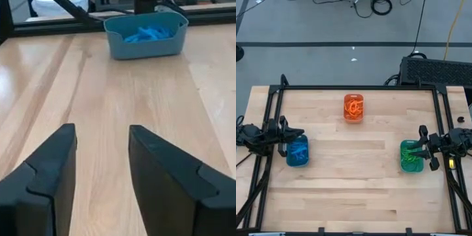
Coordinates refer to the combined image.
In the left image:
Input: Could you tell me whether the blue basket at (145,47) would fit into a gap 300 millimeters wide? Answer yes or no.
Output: yes
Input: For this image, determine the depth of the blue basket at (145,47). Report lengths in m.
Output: 0.555 meters
